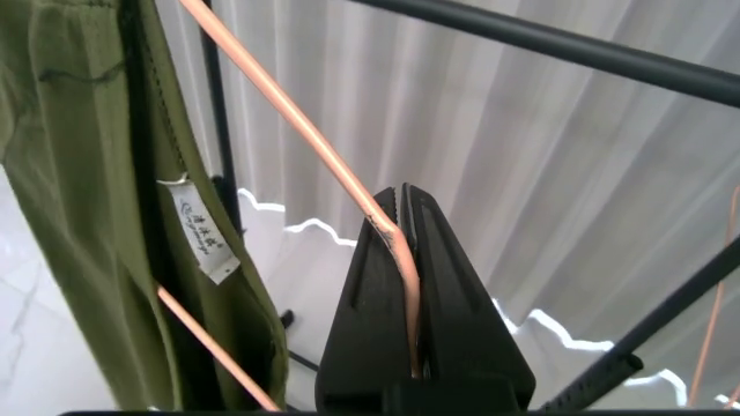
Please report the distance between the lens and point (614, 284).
Roughly 3.8 feet
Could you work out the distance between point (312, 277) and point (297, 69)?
Roughly 2.5 feet
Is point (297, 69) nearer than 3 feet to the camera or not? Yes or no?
No
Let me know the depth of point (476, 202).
Roughly 4.0 feet
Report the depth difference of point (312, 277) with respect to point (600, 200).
Roughly 1.4 feet
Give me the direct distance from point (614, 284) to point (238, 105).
Roughly 4.7 feet
